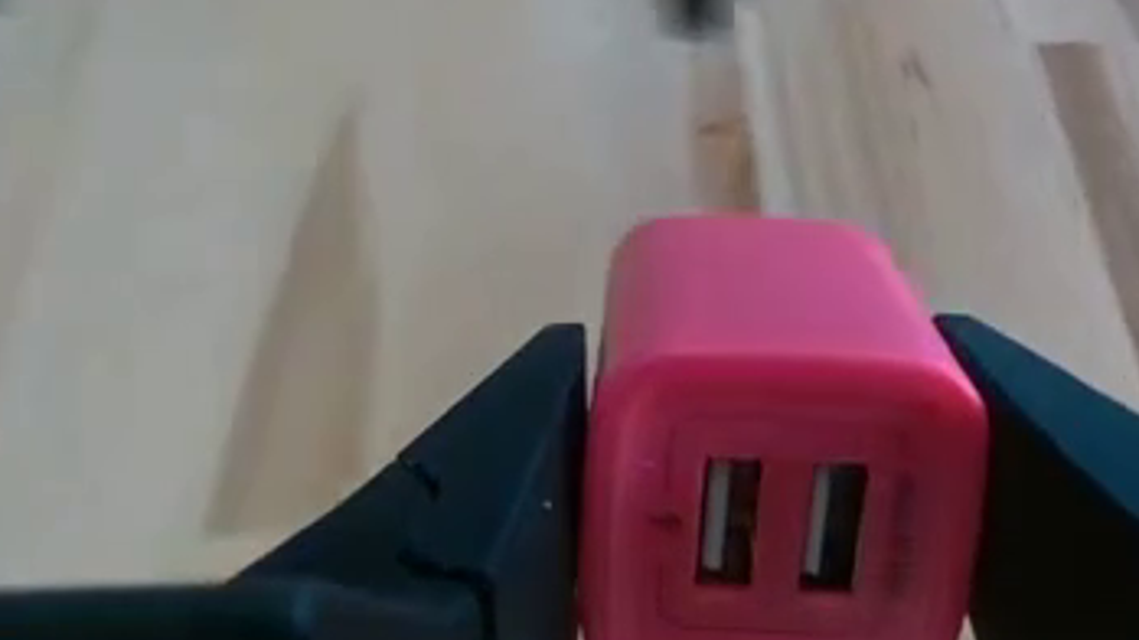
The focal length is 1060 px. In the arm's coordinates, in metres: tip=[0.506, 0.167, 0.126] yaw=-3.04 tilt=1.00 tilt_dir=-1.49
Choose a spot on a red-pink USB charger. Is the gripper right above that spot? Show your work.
Red-pink USB charger: at (791, 458)
Spot straight below the gripper: (777, 355)
Offset right in the image ≈ -0.002 m
Offset up in the image ≈ -0.019 m
Image right, in the arm's axes = (cos(yaw), sin(yaw)) = (cos(-3.04), sin(-3.04)) = (-0.995, -0.101)
Image up, in the arm's axes = (-sin(yaw), cos(yaw)) = (0.101, -0.995)
Move = offset right × image right + offset up × image up = -0.002 × (-0.995, -0.101) + (-0.019) × (0.101, -0.995) = (0.000, 0.019) m
Target = tip + move = (0.506, 0.167) + (0.000, 0.019) = (0.506, 0.186) m
Length of the move = √(0.000² + 0.019²) = 0.019 m
Lined up (within 0.02 m)? 0.019 < 0.02, so yes
